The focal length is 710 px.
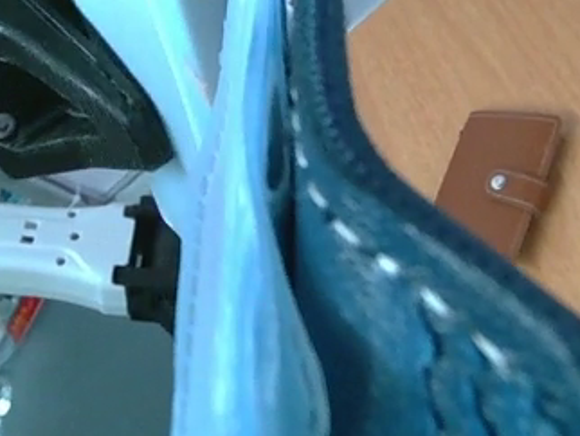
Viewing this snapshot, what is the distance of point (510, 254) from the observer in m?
0.432

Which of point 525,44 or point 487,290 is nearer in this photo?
point 487,290

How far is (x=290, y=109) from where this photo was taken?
7.1 centimetres

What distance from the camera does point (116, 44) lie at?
12.7cm

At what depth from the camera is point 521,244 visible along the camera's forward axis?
0.435m

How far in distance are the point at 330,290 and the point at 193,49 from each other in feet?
0.168

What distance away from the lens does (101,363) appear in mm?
736

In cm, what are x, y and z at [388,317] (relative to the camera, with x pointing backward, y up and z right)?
(-6.3, -0.8, 0.8)

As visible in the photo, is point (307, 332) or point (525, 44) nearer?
point (307, 332)

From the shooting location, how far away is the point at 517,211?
0.438 meters

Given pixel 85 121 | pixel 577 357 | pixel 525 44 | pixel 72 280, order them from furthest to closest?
pixel 525 44
pixel 72 280
pixel 85 121
pixel 577 357

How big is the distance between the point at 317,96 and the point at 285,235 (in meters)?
0.014

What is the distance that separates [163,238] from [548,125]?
0.850 feet

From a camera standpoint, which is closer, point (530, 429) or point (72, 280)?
point (530, 429)

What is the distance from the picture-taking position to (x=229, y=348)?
64mm

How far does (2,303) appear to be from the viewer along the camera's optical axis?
95.8cm

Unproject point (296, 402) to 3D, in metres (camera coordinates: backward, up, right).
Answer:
(-0.065, -0.016, 0.001)

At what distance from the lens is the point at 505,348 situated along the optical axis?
0.057m

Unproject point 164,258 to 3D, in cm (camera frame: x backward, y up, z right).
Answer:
(-46.3, -2.5, -8.1)

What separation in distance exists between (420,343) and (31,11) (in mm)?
111

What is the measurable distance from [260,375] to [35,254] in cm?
42.2

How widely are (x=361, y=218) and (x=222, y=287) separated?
1.5 centimetres

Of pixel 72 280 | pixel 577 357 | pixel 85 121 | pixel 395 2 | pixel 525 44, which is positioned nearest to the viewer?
pixel 577 357
